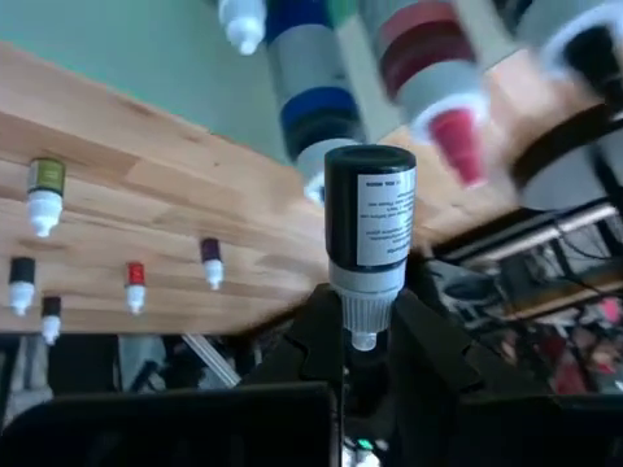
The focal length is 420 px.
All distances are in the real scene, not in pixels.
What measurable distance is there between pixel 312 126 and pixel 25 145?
188 mm

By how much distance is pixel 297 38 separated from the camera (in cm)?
17.7

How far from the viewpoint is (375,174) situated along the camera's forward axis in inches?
3.19

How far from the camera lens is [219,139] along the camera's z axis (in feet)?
0.914

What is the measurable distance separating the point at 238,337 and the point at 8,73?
648 millimetres

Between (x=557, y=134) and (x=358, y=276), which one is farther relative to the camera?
(x=557, y=134)

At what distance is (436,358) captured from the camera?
6.7 cm

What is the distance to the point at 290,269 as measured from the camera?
0.528 meters

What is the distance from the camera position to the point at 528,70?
0.269m

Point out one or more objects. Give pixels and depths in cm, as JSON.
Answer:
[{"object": "dark food coloring bottle", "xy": [370, 210], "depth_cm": 8.4}]

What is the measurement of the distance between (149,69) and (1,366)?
152.7 cm

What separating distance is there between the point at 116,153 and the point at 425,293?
1.358 ft

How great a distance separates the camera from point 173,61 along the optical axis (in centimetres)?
21.6

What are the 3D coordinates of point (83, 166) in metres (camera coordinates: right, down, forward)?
(-0.145, -0.043, 0.278)

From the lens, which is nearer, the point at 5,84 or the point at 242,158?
the point at 5,84

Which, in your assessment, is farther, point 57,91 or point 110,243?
point 110,243

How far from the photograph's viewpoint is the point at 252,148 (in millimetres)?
294

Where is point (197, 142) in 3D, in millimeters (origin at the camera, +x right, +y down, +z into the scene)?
(-73, -59, 276)
